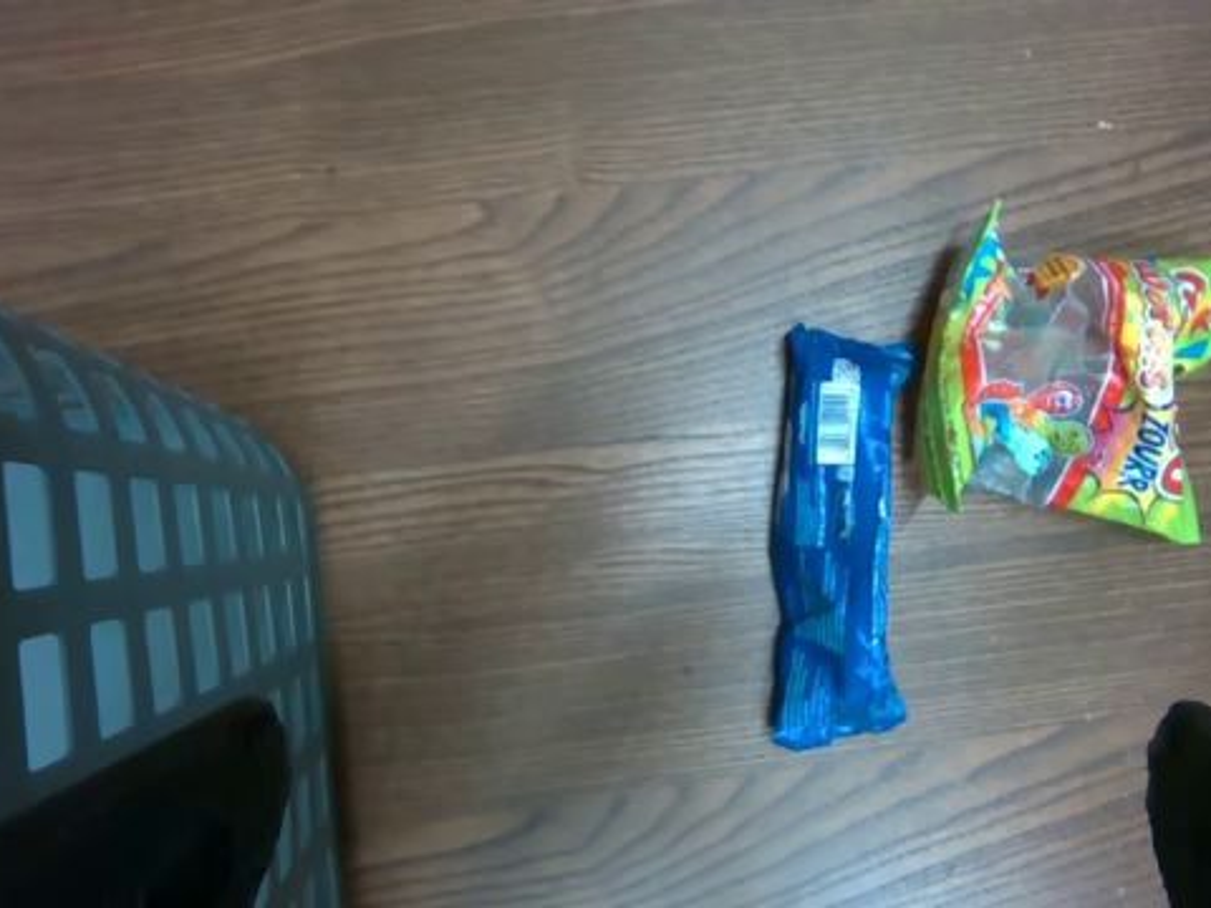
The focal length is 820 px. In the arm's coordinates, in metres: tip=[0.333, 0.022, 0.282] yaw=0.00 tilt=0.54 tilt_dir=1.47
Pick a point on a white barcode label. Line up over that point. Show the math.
White barcode label: at (836, 392)
Going straight down, the gripper lands at: (666, 580)
Gap right in the picture ≈ 0.073 m
Gap up in the picture ≈ 0.085 m
Picture right, in the arm's axes = (cos(yaw), sin(yaw)) = (cos(0.00), sin(0.00)) = (1.000, 0.000)
Picture up, in the arm's axes = (-sin(yaw), cos(yaw)) = (0.000, 1.000)
Move = gap right × picture right + gap up × picture up = 0.073 × (1.000, 0.000) + 0.085 × (0.000, 1.000) = (0.073, 0.085) m
Target = tip + move = (0.333, 0.022) + (0.073, 0.085) = (0.406, 0.107) m
Length of the move = √(0.073² + 0.085²) = 0.112 m
Lined up already (within 0.02 m)? 0.112 ≥ 0.02, so no
